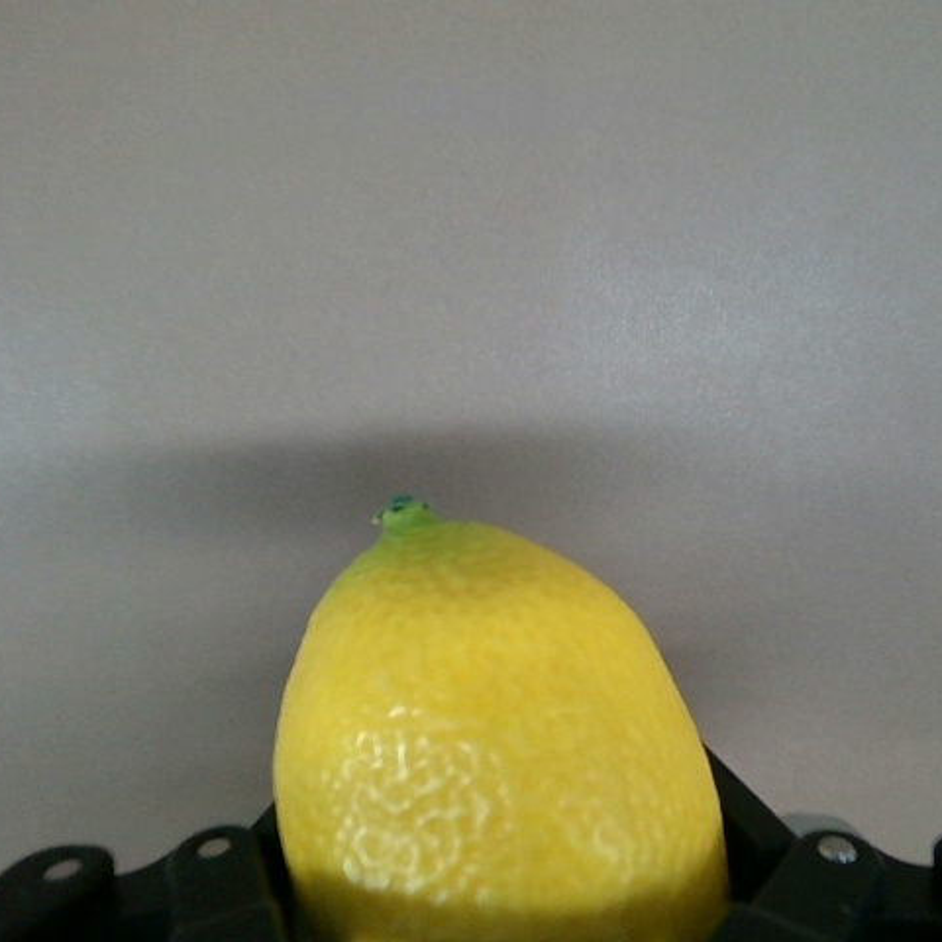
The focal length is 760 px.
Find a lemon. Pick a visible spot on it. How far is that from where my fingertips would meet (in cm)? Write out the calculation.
Where the fingertips would meet: at (526, 750), depth ≈ 16.4 cm
Lemon: at (495, 774), depth ≈ 9.3 cm
Forward = object depth - fingertip depth = 9.3 - 16.4 = -7.1 cm
Right of the fingertips ≈ 0.1 cm
Down from the fingertips ≈ -2.3 cm
Distance = √(forward² + right² + down²) = √((-7.1)² + 0.1² + (-2.3)²) = 7.5 cm
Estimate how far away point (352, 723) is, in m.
0.100
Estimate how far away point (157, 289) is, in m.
0.222
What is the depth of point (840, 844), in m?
0.107
